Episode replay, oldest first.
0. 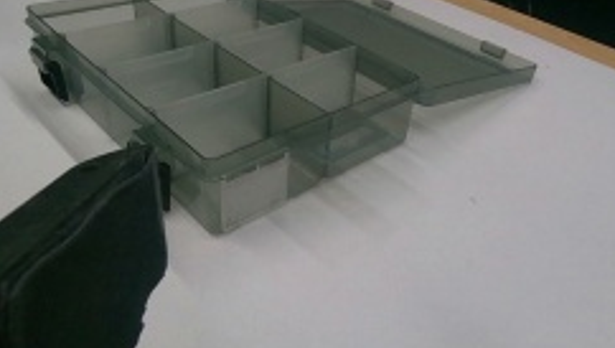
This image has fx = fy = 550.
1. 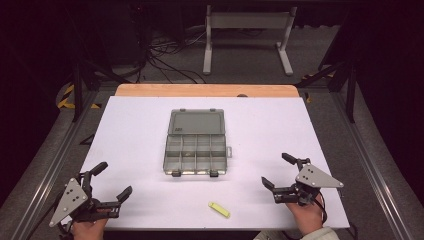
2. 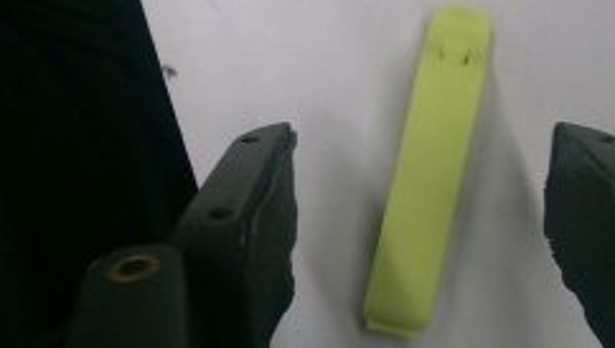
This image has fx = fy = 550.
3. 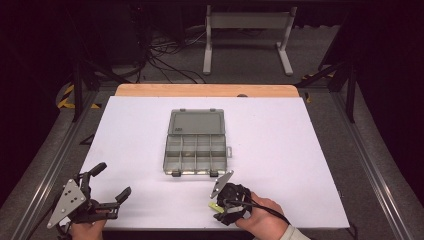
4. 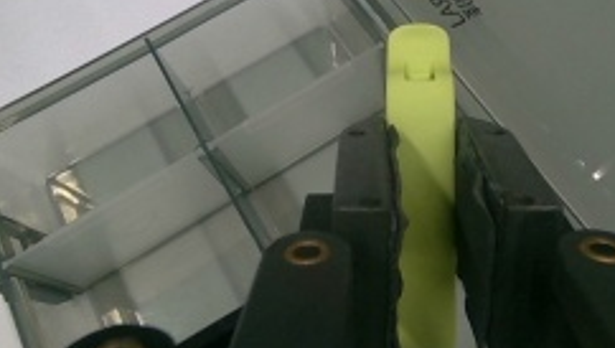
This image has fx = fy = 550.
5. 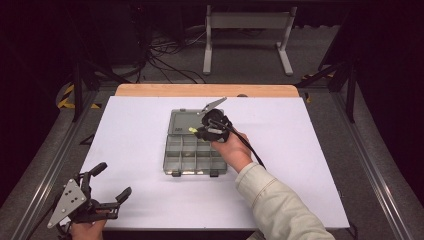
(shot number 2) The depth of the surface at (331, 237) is 11.9 cm.
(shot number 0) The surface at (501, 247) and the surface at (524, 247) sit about 1.1 cm from each other.
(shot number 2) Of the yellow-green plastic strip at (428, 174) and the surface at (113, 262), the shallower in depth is the surface at (113, 262).
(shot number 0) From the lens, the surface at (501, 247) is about 24.6 cm away.
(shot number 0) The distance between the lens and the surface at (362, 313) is 21.5 cm.
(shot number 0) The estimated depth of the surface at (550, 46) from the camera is 44.0 cm.
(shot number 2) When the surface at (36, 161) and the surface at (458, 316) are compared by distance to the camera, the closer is the surface at (458, 316).
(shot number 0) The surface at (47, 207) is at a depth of 7.4 cm.
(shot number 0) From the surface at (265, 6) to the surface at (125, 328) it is 31.5 cm.
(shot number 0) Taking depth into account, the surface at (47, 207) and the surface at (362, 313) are 15.9 cm apart.
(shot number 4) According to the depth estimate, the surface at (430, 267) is 9.1 cm from the camera.
